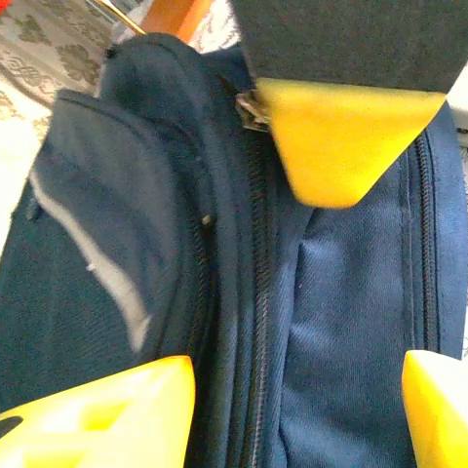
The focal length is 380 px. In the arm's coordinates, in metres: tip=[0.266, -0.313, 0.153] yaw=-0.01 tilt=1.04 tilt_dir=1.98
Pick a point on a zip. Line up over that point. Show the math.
Zip: pixel (429, 270)
Spot straight below the gripper: (446, 394)
Error right in the picture ≈ 0.023 m (as if seen from straight overhead; perspective puts the point's pixel left of the landing spot)
Error up in the picture ≈ 0.037 m
Picture right, in the arm's axes = (cos(yaw), sin(yaw)) = (cos(-0.01), sin(-0.01)) = (1.000, -0.010)
Picture up, in the arm's axes = (-sin(yaw), cos(yaw)) = (0.010, 1.000)
Move = error right · picture right + error up · picture up = 0.023 · (1.000, -0.010) + 0.037 · (0.010, 1.000) = (0.023, 0.037) m
Target = tip + move = (0.266, -0.313) + (0.023, 0.037) = (0.289, -0.276) m
Distance to move = √(0.023² + 0.037²) = 0.044 m
Lined up already (within 0.02 m)? 0.044 ≥ 0.02, so no
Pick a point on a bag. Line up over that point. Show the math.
Bag: pixel (163, 239)
Spot straight below the gripper: (446, 394)
Error right in the picture ≈ -0.026 m
Error up in the picture ≈ 0.035 m
Picture right, in the arm's axes = (cos(yaw), sin(yaw)) = (cos(-0.01), sin(-0.01)) = (1.000, -0.010)
Picture up, in the arm's axes = (-sin(yaw), cos(yaw)) = (0.010, 1.000)
Move = error right · picture right + error up · picture up = -0.026 · (1.000, -0.010) + 0.035 · (0.010, 1.000) = (-0.026, 0.035) m
Target = tip + move = (0.266, -0.313) + (-0.026, 0.035) = (0.240, -0.278) m
Distance to move = √((-0.026)² + 0.035²) = 0.044 m
Lined up already (within 0.02 m)? 0.044 ≥ 0.02, so no
